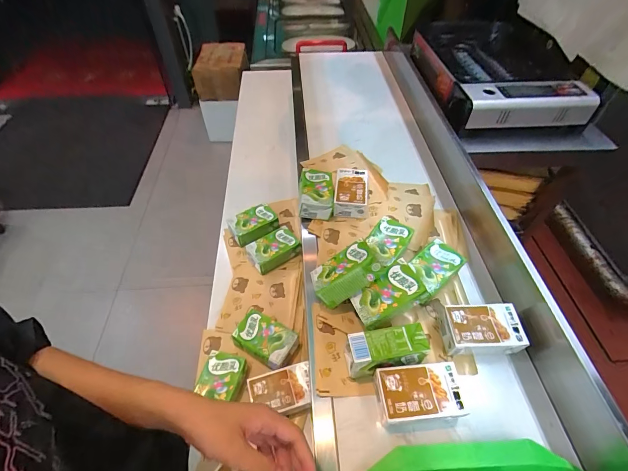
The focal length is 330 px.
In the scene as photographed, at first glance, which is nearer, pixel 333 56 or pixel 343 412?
pixel 343 412

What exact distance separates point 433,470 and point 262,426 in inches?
8.58

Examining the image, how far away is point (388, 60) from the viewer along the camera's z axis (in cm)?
136.8

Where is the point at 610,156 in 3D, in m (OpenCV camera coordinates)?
(1.234, -0.331, 1.390)

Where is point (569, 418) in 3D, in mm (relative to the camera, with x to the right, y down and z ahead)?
(362, 260, 473)

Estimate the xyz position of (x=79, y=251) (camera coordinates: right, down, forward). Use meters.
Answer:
(-1.300, 0.087, 1.848)

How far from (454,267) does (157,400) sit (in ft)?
1.549

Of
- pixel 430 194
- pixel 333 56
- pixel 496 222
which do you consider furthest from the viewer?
pixel 333 56

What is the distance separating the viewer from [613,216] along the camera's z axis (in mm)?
1496

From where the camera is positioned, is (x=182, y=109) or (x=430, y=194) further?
(x=182, y=109)

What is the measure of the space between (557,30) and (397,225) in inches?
14.16

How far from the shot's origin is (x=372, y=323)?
1.646 ft

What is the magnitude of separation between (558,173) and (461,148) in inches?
17.06

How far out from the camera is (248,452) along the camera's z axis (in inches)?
12.44

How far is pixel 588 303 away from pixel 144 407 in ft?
5.538

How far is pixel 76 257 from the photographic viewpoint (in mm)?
1841

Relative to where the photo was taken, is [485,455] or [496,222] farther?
[496,222]

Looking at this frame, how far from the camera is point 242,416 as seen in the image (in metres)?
0.333

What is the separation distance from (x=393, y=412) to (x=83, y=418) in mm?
333

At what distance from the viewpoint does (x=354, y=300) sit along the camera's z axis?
52.2cm

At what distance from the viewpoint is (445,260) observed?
1.906 feet

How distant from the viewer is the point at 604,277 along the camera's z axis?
54.17 inches

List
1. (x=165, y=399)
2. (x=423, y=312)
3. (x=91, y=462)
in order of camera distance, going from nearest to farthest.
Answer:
(x=91, y=462), (x=165, y=399), (x=423, y=312)
